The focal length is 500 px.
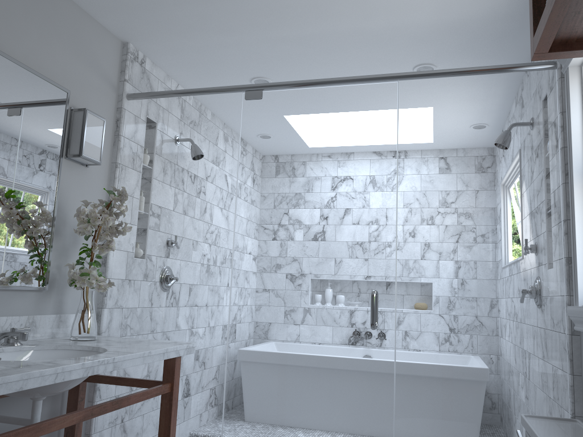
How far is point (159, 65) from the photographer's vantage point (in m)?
3.24

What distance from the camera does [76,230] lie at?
237 cm

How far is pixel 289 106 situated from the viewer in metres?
7.08

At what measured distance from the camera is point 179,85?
139 inches

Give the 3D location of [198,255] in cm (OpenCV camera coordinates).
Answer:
(-112, 45, 612)

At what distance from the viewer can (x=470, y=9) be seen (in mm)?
2474

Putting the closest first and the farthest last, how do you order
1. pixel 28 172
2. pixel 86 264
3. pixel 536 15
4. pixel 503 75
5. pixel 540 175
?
pixel 536 15, pixel 28 172, pixel 86 264, pixel 540 175, pixel 503 75

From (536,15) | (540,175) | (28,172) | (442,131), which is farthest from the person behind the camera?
(442,131)

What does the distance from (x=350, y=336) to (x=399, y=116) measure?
3429 millimetres

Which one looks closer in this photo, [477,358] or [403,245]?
[477,358]

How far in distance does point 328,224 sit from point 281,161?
140 centimetres

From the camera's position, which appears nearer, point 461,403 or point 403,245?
point 461,403

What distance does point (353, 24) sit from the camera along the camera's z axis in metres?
2.65

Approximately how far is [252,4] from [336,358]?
387 cm

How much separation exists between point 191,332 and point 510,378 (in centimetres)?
349

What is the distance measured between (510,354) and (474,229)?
1.87 metres

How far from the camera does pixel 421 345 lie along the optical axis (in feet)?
19.9

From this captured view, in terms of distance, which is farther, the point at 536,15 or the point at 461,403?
the point at 461,403

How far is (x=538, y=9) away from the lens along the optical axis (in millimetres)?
1196

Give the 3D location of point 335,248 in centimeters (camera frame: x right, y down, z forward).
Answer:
(60, 40, 683)

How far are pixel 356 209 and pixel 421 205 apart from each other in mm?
895

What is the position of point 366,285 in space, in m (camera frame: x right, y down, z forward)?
(0.98, 0.87, 6.57)

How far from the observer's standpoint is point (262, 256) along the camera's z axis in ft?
23.1
